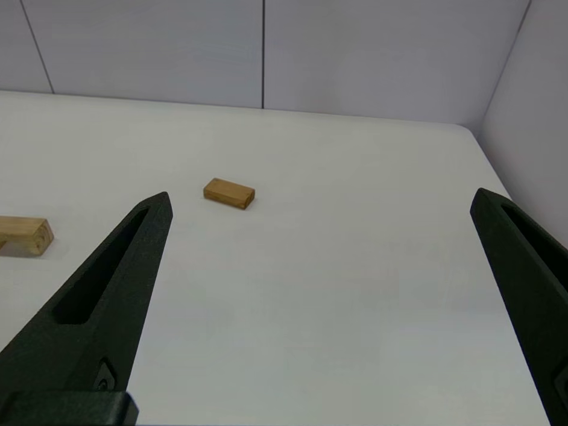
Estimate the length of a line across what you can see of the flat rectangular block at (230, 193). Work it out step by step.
True size ≈ 6.3 cm
Endpoints: (205, 186), (252, 200)
Apparent size = √((252 - 205)² + (200 - 186)²) = 49 px
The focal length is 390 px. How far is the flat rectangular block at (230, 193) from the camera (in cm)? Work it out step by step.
Distance from the camera = focal length × true size / apparent size = 390 × 6.3 / 49 = 50.1 cm
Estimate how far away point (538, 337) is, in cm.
8.8
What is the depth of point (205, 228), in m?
0.44
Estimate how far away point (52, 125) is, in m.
0.62
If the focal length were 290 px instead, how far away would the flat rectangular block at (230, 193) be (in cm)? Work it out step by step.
Distance from the camera = focal length × true size / apparent size = 290 × 6.3 / 49 = 37.3 cm
